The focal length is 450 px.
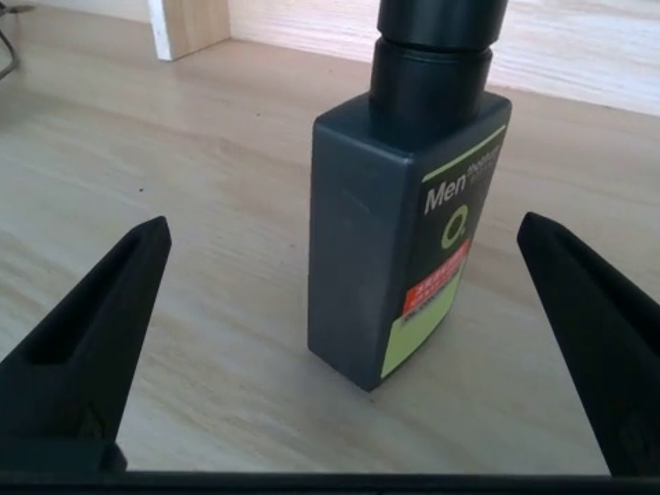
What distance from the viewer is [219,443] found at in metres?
0.15

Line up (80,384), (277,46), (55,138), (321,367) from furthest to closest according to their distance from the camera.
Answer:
(277,46), (55,138), (321,367), (80,384)

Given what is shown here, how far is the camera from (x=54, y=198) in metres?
0.25

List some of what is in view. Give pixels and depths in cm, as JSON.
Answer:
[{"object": "grey bottle", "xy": [406, 235], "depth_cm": 11.9}]

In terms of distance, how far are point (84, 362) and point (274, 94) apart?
1.141 ft

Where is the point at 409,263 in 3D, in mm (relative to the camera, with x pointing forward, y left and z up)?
(126, -22, -4)

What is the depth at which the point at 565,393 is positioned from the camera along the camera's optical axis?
0.560 ft

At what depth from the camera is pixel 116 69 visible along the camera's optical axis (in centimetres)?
42.1

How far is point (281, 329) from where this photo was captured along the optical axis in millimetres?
188

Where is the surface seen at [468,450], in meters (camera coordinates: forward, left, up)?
(0.152, -0.046, -0.068)

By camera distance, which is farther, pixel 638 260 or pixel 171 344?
pixel 638 260

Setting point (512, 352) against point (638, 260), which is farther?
point (638, 260)

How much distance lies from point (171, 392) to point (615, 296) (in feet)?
0.47

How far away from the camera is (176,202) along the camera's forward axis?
0.26m

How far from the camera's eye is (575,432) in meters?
0.16

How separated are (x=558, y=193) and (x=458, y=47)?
207 mm

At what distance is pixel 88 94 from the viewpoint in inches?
14.77

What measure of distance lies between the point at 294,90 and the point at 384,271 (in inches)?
12.07
